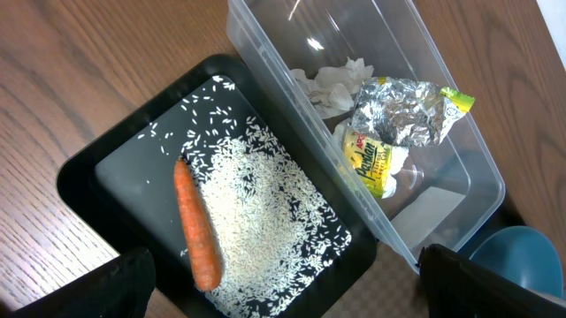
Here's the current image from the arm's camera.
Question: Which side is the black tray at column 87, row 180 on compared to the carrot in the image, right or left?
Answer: left

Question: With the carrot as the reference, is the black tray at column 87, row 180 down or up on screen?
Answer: up

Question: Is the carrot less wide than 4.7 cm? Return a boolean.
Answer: true

